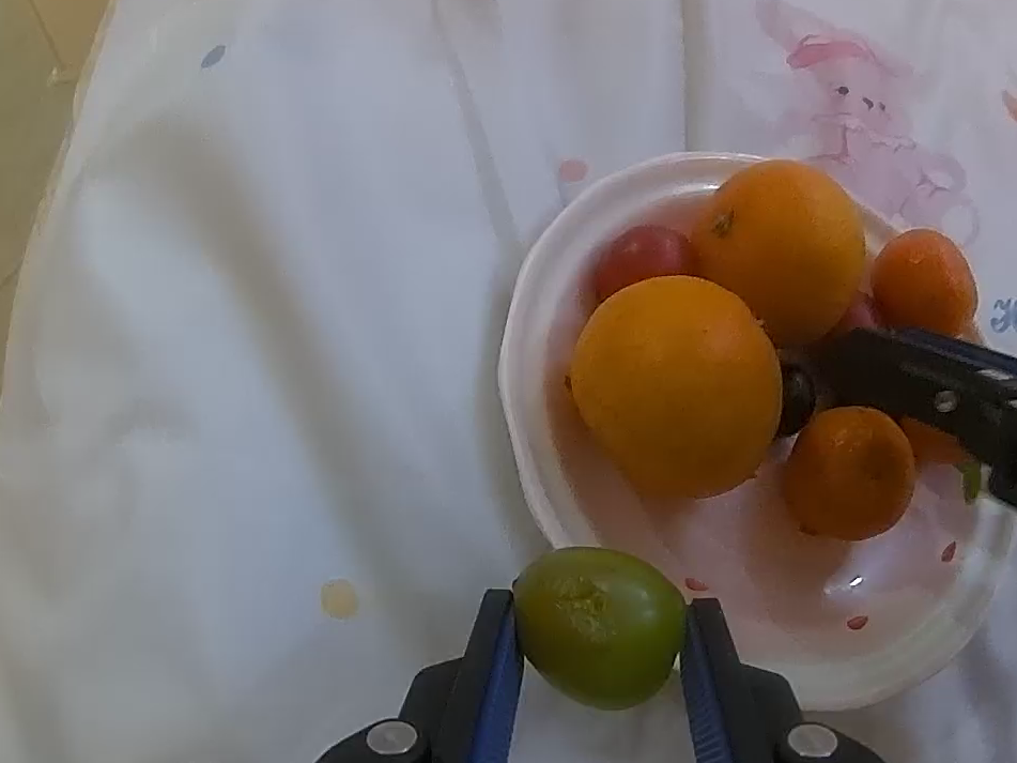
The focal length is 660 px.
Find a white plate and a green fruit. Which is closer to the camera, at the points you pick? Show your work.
White plate: at (852, 623), depth: about 20.0 cm
Green fruit: at (597, 619), depth: about 11.0 cm
Depths: 11.0 < 20.0
Answer: green fruit
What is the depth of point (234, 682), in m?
0.141
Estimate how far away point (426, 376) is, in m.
0.179
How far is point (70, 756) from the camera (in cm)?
12.3
